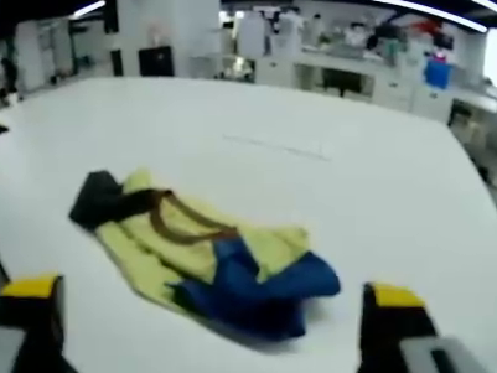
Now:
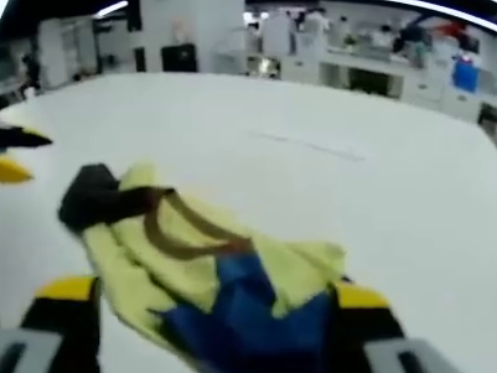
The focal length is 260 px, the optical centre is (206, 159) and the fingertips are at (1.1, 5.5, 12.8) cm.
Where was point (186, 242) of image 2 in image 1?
[186, 231]
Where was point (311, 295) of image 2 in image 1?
[285, 266]
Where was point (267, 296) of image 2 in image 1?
[252, 268]
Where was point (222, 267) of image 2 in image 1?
[218, 248]
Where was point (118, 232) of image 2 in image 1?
[127, 227]
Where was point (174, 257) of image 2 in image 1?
[178, 243]
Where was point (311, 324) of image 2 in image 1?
[286, 286]
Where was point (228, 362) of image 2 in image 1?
[230, 318]
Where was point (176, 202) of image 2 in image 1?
[174, 201]
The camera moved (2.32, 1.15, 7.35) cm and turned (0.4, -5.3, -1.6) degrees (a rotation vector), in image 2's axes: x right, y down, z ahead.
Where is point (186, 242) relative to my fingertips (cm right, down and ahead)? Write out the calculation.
In image 1: (186, 231)
Lens distortion: small
With the camera's turn undone = (186, 231) rotated by (-0.4, 5.3, 1.6) degrees = (208, 232)
Disparity in x = 208 − 186 = 22 px
Pixels from centre = 208 − 206 = 2 px
Depth = (focal length × move right − pixels from centre × move ahead) / disparity = (260 × 2.32 − 2 × 7.35) / 22 = (603.2 − 14.7) / 22 = 588.5 / 22 = 26.8 cm
Right of the camera ≈ -2.1 cm
Down from the camera ≈ 8.8 cm
Offset = (right, down, depth) − fingertips = (-2.1, 8.8, 26.8) − (1.1, 5.5, 12.8) = (-3.2, 3.3, 14.0) cm
If I closed now, would that point be between the fingertips? no
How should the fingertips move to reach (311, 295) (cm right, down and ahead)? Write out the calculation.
In image 1: (285, 266)
Lens distortion: too large to triangulate
Depth by eye ≈ 18.6 cm
Right of the camera ≈ 8.9 cm
Down from the camera ≈ 11.5 cm
Offset = (right, down, depth) − fingertips = (8.9, 11.5, 18.6) − (1.1, 5.5, 12.8) = (7.8, 6.0, 5.8) cm
If I closed now, would that point be between the fingertips? no
